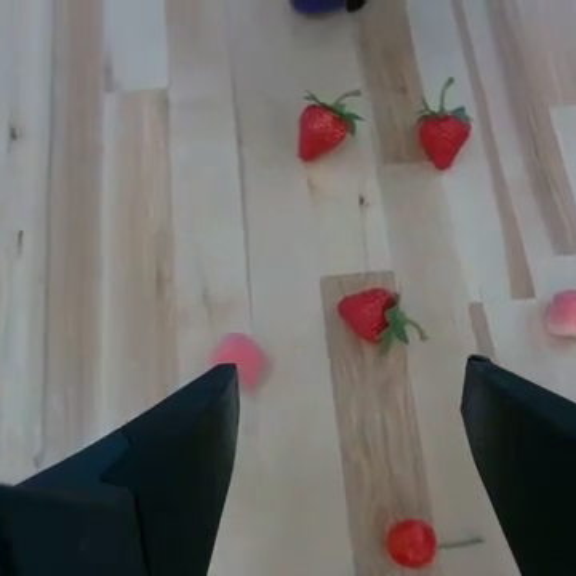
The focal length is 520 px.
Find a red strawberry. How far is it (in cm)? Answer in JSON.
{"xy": [445, 127], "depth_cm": 32.4}
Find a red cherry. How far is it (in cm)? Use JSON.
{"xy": [413, 535], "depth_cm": 26.2}
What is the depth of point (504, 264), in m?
0.328
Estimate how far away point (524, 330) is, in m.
0.317
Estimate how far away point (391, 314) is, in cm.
28.5
